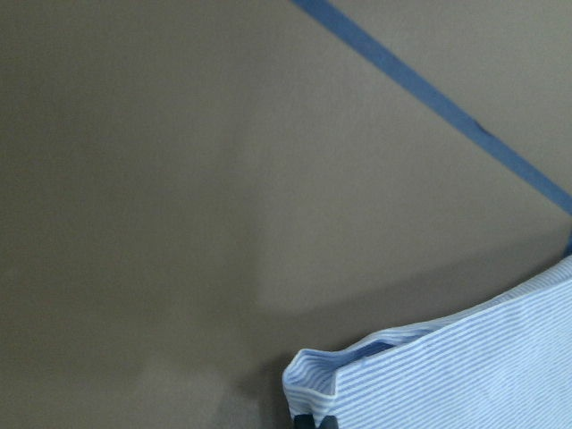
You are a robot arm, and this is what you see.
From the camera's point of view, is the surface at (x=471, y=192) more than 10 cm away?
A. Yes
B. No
A
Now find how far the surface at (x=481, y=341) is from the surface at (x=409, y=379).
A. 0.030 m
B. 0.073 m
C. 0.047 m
C
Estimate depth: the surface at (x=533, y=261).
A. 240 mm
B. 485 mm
A
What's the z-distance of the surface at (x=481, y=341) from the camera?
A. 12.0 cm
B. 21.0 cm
B
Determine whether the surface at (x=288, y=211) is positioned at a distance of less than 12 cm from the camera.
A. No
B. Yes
A
